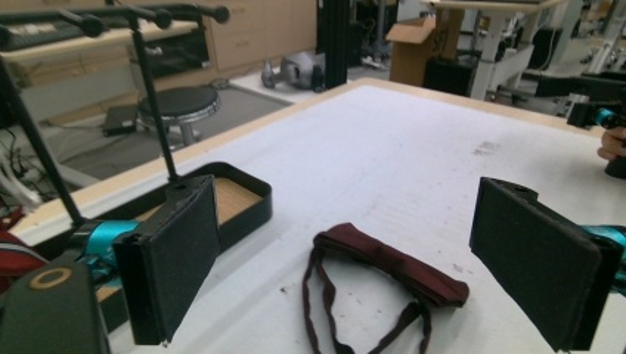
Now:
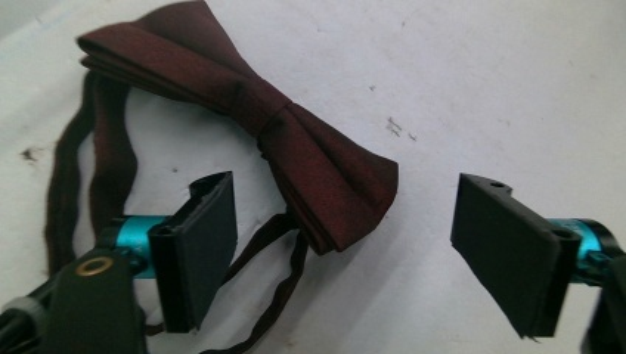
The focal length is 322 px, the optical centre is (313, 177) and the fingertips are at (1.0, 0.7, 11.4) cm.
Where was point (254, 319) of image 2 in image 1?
out of view
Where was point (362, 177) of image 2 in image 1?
[449, 283]
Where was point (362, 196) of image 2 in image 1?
[452, 290]
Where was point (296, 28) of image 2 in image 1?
[392, 230]
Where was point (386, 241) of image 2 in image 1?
[475, 324]
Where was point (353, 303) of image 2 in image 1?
out of view
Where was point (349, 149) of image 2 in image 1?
[439, 273]
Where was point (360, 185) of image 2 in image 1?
[450, 285]
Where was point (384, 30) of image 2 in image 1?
[437, 227]
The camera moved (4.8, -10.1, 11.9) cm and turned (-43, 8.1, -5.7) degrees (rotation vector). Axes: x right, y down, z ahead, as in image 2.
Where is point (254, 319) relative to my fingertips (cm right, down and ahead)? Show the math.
Match in image 1: out of view, so can't triangulate
Depth by eye: about 11.9 cm
Right of the camera = (x - centre x) * depth / focal length = (254 - 313) * 11.9 / 322 = -2.2 cm
Down from the camera = (y - centre y) * depth / focal length = (319 - 177) * 11.9 / 322 = 5.2 cm
Offset = (right, down, depth) - fingertips = (-2.2, 5.2, 11.9) - (1.0, 0.7, 11.4) = (-3.2, 4.5, 0.5) cm
If I closed now, would that point be between the fingertips? no
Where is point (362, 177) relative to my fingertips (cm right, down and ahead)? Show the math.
Match in image 1: (449, 283)
Lens distortion: small
Corrected for the turn = (449, 283) rotated by (43, -8.1, 5.7) degrees = (401, 41)
Disparity in y = 41 - 177 = -136 px
Pixels from centre = 41 - 177 = -136 px
Depth = (focal length * move down - pixels from centre * move ahead) / disparity = (322 * (-10.1) - (-136) * 11.9) / (-136) = (-3252.2 - (-1618.4)) / (-136) = -1633.8 / (-136) = 12.0 cm
Right of the camera = (x - centre x) * depth / focal length = (362 - 313) * 12.0 / 322 = 1.8 cm
Down from the camera = (y - centre y) * depth / focal length = (177 - 177) * 12.0 / 322 = 0.0 cm
Offset = (right, down, depth) - fingertips = (1.8, 0.0, 12.0) - (1.0, 0.7, 11.4) = (0.8, -0.7, 0.6) cm
If I closed now, would that point be between the fingertips? maybe
